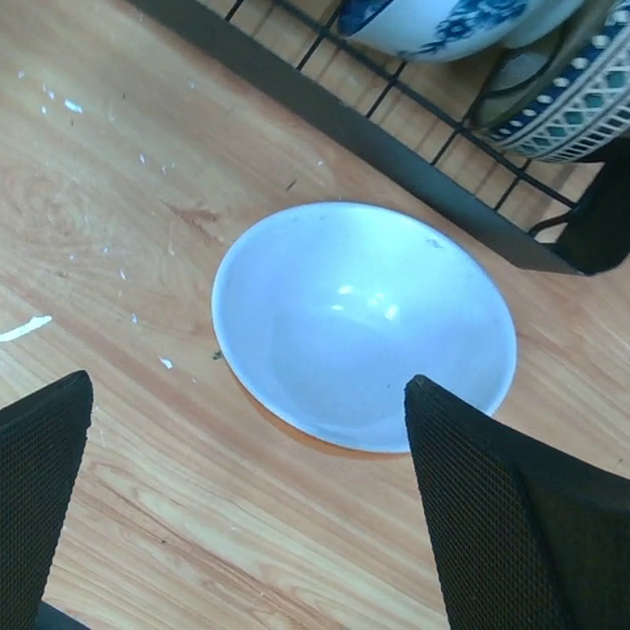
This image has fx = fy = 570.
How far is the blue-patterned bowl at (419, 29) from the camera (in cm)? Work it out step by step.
Actual size ≈ 7.0 cm
Edges: (337, 30), (549, 30)
Size in pixels = 549 − 337 = 212 px
Distance = focal length × actual size / size in pixels = 570 × 7.0 / 212 = 18.8 cm
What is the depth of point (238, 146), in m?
0.262
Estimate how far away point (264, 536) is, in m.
0.287
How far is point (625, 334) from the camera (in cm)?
28.7
